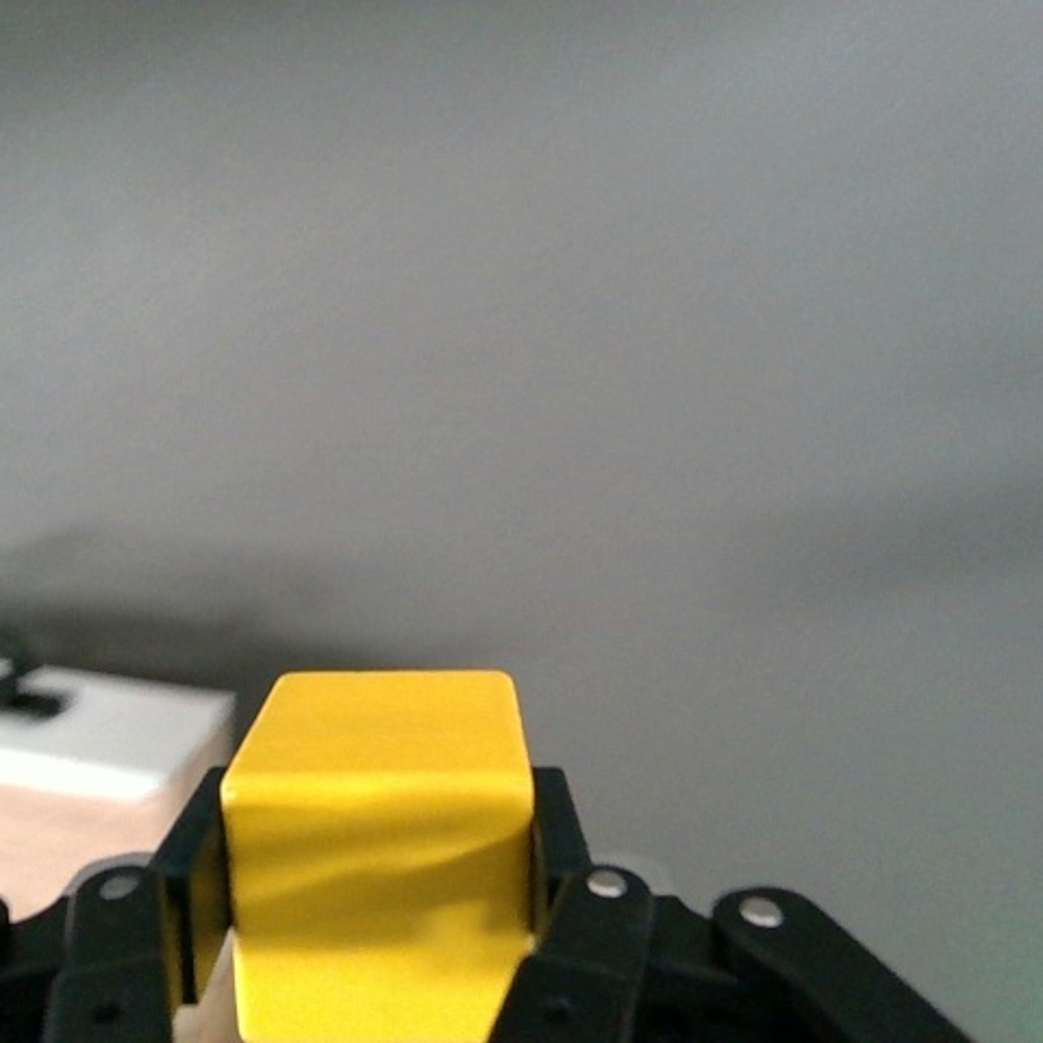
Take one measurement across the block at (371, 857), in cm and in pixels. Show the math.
Physical span ≈ 4.7 cm
Edges: (231, 857), (529, 857)
Apparent span = 529 - 231 = 298 px
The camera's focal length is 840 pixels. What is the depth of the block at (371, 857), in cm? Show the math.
Depth = focal length * physical span / apparent span = 840 * 4.7 / 298 = 13.2 cm
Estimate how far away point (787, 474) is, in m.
0.443
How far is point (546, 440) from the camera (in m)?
0.451
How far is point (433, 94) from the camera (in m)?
0.408
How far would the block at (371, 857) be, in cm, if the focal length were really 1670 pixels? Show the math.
Depth = focal length * physical span / apparent span = 1670 * 4.7 / 298 = 26.3 cm
